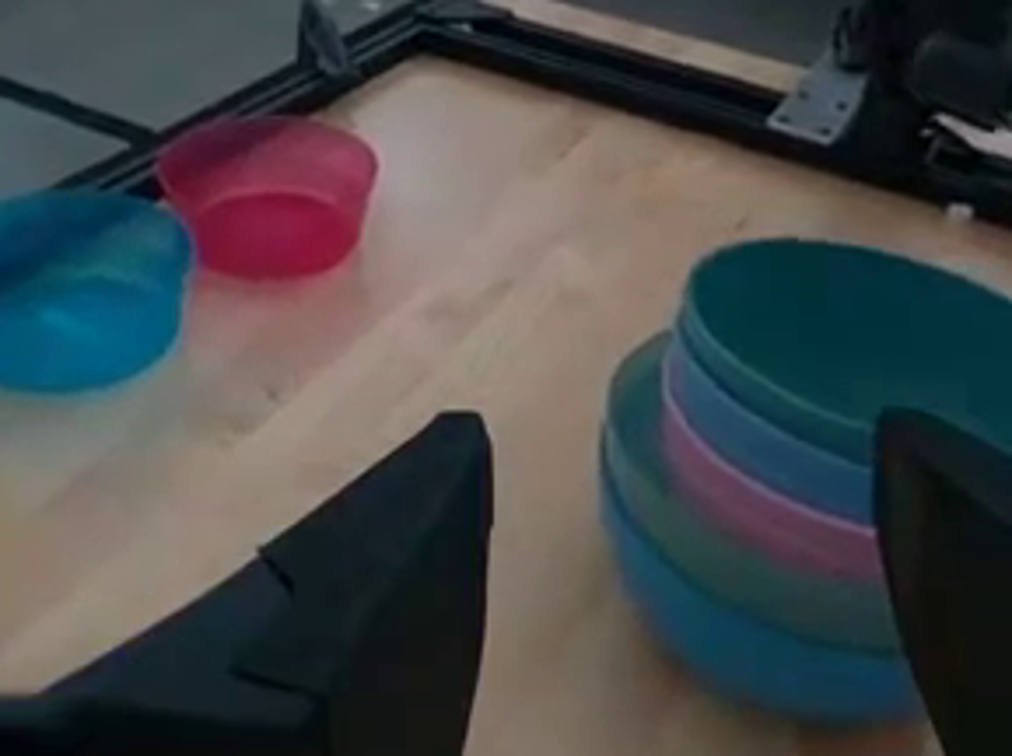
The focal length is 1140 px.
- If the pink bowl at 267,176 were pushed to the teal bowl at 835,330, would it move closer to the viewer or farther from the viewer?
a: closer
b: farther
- a
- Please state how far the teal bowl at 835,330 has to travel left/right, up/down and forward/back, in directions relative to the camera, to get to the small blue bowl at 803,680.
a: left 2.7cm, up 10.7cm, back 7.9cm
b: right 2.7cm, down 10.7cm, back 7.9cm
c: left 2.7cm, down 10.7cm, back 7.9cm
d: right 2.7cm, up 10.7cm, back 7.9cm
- c
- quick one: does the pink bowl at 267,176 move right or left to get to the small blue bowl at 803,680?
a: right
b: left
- a
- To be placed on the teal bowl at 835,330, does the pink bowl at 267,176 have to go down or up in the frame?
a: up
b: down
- b
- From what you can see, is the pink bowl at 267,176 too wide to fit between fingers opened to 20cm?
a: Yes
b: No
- b
